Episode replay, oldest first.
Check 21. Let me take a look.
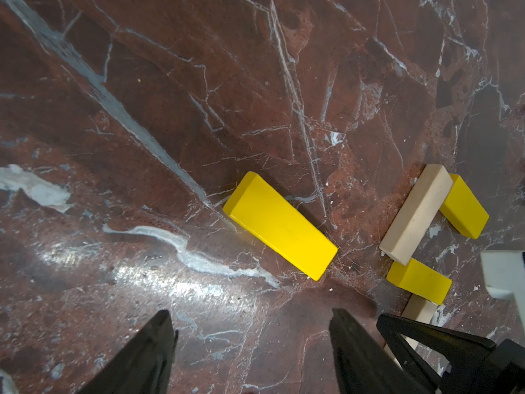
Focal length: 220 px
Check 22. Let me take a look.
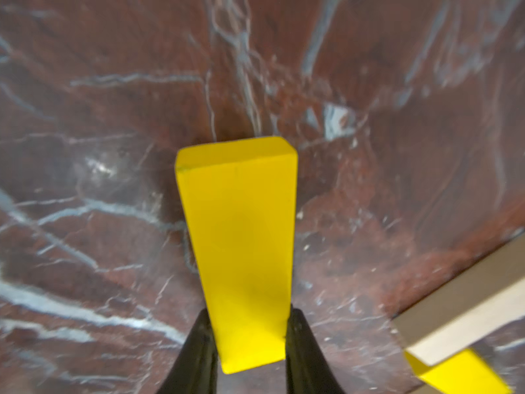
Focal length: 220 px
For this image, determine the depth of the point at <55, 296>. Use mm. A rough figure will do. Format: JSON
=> {"answer_mm": 84}
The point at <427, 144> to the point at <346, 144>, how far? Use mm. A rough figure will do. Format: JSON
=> {"answer_mm": 29}
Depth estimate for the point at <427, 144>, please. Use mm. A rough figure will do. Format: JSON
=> {"answer_mm": 79}
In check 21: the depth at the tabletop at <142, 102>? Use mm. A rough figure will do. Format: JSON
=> {"answer_mm": 113}
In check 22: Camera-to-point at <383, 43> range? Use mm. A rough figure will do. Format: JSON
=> {"answer_mm": 62}
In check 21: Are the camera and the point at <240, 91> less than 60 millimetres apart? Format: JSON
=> {"answer": false}
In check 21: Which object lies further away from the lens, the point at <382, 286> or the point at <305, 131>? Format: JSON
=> {"answer": "point at <382, 286>"}
